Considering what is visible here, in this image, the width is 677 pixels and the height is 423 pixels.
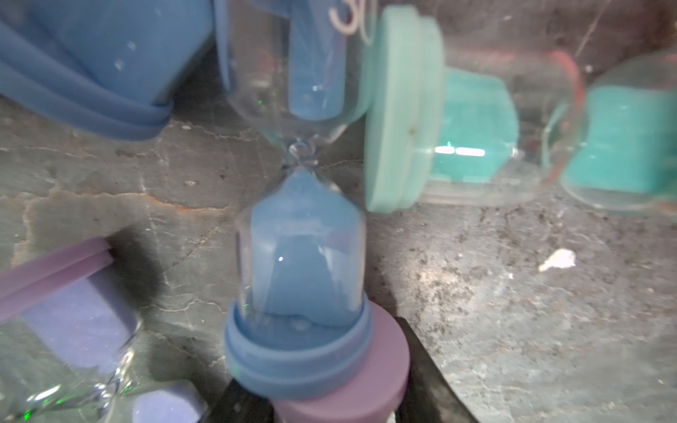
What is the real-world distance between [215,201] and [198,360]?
7.0 centimetres

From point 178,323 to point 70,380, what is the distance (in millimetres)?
32

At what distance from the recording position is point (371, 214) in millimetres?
89

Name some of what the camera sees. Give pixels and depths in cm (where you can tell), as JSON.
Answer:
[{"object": "teal hourglass", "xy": [468, 127], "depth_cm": 6.2}, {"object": "pink hourglass cap", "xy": [366, 380], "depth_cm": 6.0}, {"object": "blue-sand hourglass", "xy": [301, 256]}]

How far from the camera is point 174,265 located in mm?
96

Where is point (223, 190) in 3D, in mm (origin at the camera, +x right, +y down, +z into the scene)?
(-43, -4, 89)

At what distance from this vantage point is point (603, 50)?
0.075m

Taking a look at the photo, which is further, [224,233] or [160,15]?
[224,233]

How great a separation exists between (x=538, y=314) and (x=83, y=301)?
6.50 inches

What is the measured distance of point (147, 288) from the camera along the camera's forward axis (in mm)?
99

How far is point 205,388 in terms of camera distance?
10.9cm

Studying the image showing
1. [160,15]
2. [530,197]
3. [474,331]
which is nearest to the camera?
[160,15]

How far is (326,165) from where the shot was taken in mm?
86

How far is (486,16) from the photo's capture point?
0.074 metres

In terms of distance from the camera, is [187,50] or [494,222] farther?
[494,222]

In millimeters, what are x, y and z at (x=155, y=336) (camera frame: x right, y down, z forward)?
(-80, 55, 104)

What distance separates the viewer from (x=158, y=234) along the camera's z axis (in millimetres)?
93

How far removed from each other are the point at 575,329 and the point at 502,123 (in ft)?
0.306
